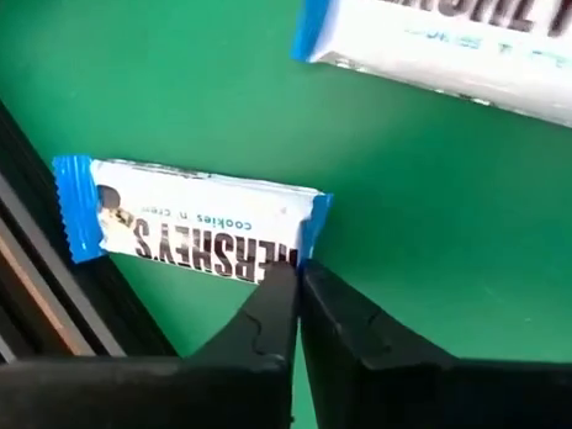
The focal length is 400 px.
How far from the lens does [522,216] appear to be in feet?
0.305

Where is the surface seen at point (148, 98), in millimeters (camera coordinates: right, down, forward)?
(-40, -34, 113)

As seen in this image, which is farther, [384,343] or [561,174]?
[561,174]

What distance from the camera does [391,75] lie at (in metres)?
0.088

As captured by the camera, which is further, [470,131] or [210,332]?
[210,332]

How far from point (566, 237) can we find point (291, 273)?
61mm

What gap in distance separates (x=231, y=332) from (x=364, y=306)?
27 millimetres

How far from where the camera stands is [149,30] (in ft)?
0.351

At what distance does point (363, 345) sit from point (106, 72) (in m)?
0.104

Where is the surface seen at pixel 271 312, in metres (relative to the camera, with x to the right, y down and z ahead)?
(-0.003, 0.019, 0.076)

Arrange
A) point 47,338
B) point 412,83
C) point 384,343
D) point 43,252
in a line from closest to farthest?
point 384,343
point 412,83
point 43,252
point 47,338

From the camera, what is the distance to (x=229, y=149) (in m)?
0.110

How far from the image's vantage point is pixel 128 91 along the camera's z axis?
0.375 ft

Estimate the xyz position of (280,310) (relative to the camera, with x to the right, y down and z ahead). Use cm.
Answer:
(-0.1, 1.9, 7.7)

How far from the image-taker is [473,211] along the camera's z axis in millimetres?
96

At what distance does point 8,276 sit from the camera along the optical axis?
0.477 feet

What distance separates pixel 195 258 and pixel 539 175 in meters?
0.086

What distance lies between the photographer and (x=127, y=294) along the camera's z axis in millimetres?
133

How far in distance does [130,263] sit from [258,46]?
0.081 metres

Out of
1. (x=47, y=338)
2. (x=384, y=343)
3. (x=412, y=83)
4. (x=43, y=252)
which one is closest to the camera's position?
(x=384, y=343)

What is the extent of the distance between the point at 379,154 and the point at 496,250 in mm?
35

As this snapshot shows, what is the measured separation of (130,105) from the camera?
0.115 m
